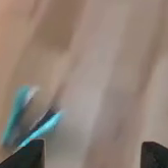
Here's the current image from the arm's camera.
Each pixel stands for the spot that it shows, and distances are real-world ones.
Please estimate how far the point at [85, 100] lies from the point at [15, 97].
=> 6.6cm
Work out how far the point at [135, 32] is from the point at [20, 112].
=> 14.8cm
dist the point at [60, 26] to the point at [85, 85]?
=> 6.9cm
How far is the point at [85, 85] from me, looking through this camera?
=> 32.0cm
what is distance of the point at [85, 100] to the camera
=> 31.5cm
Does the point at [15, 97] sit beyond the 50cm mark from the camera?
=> no
